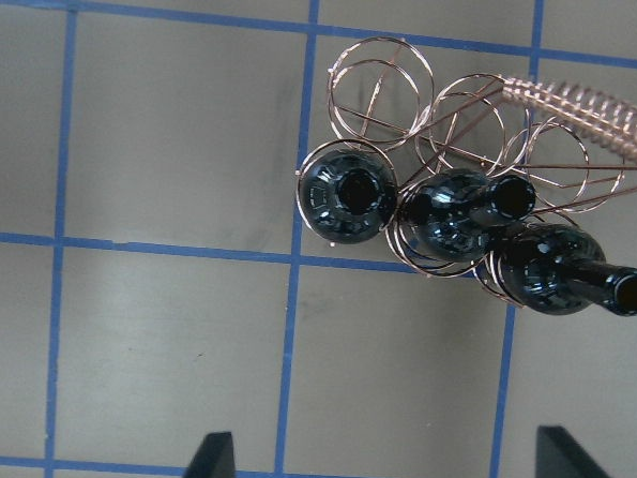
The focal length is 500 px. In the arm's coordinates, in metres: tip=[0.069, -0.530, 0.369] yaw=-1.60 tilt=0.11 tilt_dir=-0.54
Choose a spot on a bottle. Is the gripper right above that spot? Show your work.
Bottle: pixel (336, 192)
Going straight down, the gripper lands at: (338, 307)
Offset right in the picture ≈ -0.005 m
Offset up in the picture ≈ 0.102 m
Picture right, in the arm's axes = (cos(yaw), sin(yaw)) = (cos(-1.60), sin(-1.60)) = (-0.029, -1.000)
Picture up, in the arm's axes = (-sin(yaw), cos(yaw)) = (1.000, -0.029)
Move = offset right × picture right + offset up × picture up = -0.005 × (-0.029, -1.000) + 0.102 × (1.000, -0.029) = (0.102, 0.002) m
Target = tip + move = (0.069, -0.530) + (0.102, 0.002) = (0.171, -0.528) m
Distance to move = √(0.102² + 0.002²) = 0.102 m
Lined up (within 0.02 m)? 0.102 ≥ 0.02, so no
